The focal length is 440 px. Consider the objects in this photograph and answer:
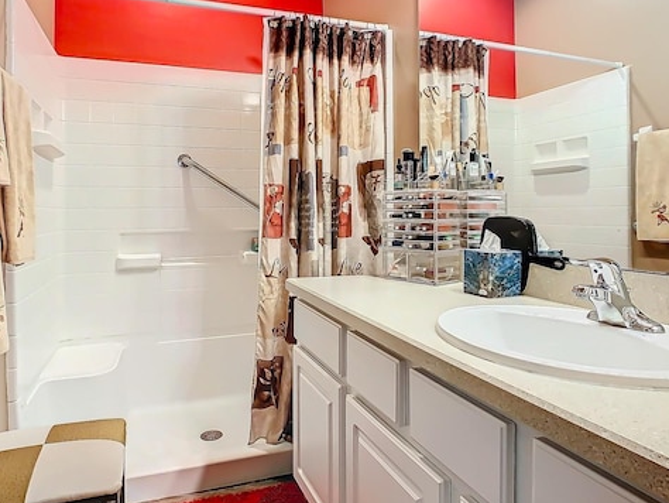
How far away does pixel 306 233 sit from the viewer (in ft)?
6.10

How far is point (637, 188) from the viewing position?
3.61ft

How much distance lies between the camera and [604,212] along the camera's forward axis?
1.19 metres

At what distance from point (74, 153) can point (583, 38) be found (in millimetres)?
2294

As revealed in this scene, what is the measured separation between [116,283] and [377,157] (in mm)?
1564

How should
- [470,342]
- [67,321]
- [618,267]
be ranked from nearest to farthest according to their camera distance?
[470,342] < [618,267] < [67,321]

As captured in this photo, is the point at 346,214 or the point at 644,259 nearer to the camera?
the point at 644,259

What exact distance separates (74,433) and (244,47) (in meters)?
2.18

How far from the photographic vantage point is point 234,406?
247 centimetres

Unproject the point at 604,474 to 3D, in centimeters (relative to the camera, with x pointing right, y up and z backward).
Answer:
(32, -27, -58)

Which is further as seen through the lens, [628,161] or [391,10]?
[391,10]

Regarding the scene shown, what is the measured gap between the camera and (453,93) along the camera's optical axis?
5.51ft

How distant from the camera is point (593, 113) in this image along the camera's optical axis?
1175mm

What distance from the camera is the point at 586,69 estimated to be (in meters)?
1.18

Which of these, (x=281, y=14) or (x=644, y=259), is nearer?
(x=644, y=259)

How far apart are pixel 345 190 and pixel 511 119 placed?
0.72 meters

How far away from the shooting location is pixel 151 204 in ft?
7.94

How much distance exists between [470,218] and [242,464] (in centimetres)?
134

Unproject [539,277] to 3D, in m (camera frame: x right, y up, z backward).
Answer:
(0.60, -0.07, -1.36)

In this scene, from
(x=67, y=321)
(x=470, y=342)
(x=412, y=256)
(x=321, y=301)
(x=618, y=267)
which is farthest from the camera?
(x=67, y=321)

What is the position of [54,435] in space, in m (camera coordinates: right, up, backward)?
(-0.78, -0.51, -1.20)

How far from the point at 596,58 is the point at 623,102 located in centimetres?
14

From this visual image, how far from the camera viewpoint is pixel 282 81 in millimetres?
1800
